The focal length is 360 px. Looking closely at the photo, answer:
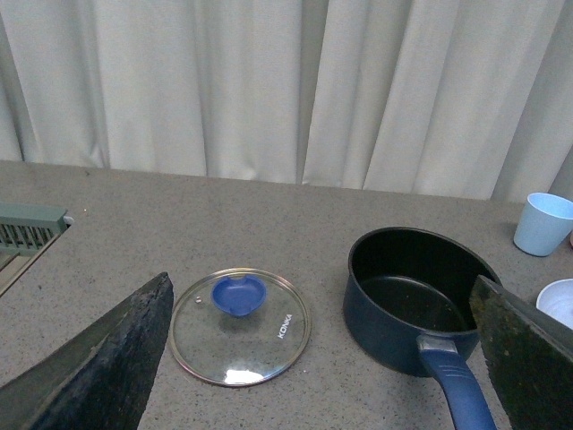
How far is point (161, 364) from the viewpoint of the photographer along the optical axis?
38.0 cm

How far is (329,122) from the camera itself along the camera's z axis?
2.118 feet

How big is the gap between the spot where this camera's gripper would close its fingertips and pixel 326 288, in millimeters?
400

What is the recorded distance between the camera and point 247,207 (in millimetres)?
651

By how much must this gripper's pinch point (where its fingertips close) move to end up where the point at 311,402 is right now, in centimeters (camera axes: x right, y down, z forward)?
(1.5, 16.3, 25.3)

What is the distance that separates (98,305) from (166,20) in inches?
18.00

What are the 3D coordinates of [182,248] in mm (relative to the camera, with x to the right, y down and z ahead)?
(-158, 42, 544)

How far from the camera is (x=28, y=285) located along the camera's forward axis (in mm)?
464

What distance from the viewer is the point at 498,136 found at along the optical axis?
66.3 centimetres

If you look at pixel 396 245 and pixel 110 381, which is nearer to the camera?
pixel 110 381

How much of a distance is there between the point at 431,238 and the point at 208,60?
1.545ft

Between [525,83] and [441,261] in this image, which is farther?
[525,83]

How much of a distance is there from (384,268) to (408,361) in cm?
14.8

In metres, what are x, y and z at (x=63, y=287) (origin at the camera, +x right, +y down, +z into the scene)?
(-0.292, 0.086, 0.465)

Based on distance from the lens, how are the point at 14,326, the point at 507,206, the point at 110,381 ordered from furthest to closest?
the point at 507,206
the point at 14,326
the point at 110,381

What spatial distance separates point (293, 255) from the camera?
0.546m

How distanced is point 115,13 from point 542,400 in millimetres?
716

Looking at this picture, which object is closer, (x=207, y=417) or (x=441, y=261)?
(x=207, y=417)

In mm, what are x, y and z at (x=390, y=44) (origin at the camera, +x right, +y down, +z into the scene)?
(173, -292, 586)

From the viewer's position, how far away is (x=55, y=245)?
53.5 centimetres

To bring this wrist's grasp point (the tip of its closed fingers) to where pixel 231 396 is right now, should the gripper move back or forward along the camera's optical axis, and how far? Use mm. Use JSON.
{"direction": "forward", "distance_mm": 253}

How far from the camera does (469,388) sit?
11.02 inches

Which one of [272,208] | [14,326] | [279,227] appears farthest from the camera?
[272,208]

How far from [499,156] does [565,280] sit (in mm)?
291

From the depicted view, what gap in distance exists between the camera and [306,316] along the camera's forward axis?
1.455 feet

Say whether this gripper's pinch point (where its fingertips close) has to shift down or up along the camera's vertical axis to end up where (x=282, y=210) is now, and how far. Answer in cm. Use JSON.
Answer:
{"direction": "up", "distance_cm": 3.7}

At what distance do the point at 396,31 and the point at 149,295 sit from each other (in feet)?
2.052
